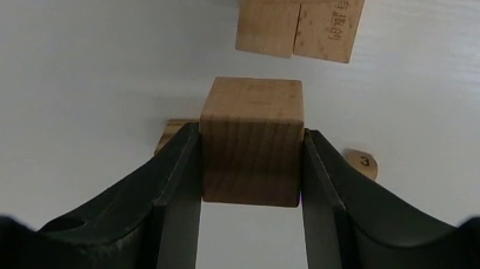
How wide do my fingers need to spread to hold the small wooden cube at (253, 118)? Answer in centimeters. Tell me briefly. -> Around 2.8 centimeters across.
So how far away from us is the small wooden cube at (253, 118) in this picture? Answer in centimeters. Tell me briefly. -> Approximately 12.8 centimeters.
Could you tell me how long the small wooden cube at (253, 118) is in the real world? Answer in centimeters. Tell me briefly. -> Roughly 3.9 centimeters at its longest.
